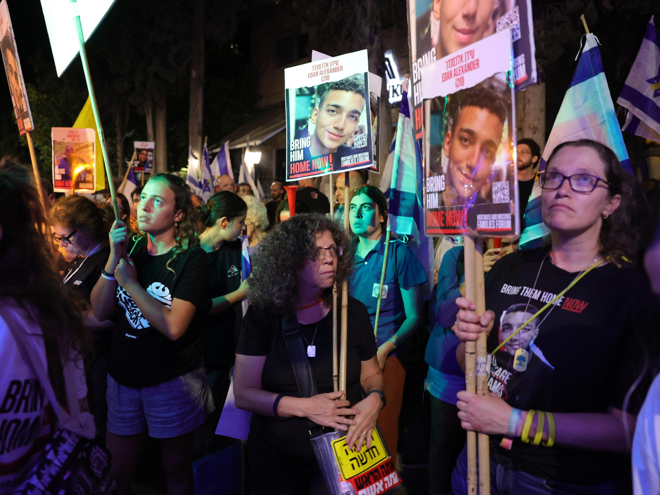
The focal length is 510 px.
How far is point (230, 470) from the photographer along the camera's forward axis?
137 inches

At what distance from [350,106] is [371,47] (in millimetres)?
6713

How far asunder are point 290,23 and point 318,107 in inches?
727

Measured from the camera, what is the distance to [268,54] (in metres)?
21.3

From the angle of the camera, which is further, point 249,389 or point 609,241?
point 249,389

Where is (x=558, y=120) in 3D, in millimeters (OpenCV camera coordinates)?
(1350, -749, 3032)

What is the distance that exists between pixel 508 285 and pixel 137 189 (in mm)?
5494

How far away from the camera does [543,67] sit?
31.3 ft

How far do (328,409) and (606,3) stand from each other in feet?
30.5

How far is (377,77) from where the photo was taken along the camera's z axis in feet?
14.5

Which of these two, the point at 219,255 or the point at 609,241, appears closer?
the point at 609,241

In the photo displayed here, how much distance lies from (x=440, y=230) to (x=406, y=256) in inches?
68.3

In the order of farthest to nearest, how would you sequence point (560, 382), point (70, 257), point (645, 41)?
point (645, 41), point (70, 257), point (560, 382)

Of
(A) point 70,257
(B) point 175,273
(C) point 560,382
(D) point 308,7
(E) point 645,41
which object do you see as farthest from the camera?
(D) point 308,7

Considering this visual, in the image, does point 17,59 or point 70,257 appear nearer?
point 17,59

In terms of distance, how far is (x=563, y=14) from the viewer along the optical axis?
896cm

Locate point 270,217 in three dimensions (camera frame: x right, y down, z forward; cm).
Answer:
(-95, -48, 804)

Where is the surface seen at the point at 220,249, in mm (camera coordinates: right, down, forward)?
(-892, 15, 4118)

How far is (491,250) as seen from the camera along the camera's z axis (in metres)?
3.11

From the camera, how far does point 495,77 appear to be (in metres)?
1.62

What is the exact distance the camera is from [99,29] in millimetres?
16761

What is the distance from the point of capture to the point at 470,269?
177 cm

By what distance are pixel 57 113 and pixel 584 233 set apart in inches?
844
